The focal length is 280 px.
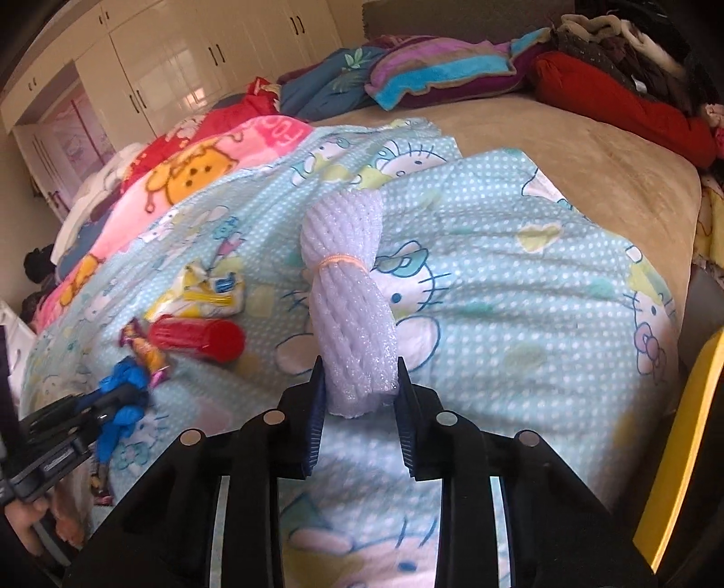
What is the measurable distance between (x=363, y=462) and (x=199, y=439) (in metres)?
0.07

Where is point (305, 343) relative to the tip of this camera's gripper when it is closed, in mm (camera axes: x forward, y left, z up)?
(31, 33, 9)

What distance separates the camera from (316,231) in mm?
157

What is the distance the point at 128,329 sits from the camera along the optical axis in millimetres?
183

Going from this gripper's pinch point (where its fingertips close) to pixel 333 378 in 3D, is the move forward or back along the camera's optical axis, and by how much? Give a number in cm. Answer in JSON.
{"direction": "back", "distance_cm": 2.8}

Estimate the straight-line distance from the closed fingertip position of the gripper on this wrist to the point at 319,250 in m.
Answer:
0.07

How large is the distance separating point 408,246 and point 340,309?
0.09m

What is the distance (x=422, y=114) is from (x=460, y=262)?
448 mm

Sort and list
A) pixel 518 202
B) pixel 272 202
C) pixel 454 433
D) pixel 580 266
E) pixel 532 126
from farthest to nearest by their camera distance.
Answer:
1. pixel 532 126
2. pixel 272 202
3. pixel 518 202
4. pixel 580 266
5. pixel 454 433

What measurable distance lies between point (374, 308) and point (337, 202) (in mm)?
89

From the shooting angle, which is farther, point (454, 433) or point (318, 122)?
point (318, 122)

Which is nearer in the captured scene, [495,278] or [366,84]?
[495,278]

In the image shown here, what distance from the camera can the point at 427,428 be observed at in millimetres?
75

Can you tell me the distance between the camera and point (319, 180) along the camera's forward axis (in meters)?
0.27

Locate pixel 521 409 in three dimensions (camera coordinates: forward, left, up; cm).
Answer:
(10.1, -7.2, -5.0)

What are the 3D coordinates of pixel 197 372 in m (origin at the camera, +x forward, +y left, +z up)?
(0.154, 0.106, -0.049)

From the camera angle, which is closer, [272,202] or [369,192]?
[369,192]

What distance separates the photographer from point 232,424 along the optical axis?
0.431 ft

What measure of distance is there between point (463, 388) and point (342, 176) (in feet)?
0.73

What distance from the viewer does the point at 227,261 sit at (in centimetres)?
23.8

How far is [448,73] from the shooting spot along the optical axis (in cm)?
42.0

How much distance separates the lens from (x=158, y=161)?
0.50m

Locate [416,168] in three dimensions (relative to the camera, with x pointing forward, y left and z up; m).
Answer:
(0.254, -0.056, 0.128)

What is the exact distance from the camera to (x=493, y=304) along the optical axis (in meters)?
0.14

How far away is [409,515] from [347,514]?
0.085ft

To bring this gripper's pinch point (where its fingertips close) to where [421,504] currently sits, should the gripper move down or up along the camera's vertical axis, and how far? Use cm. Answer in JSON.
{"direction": "down", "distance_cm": 4.8}

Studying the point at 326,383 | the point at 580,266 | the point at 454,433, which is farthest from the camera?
the point at 580,266
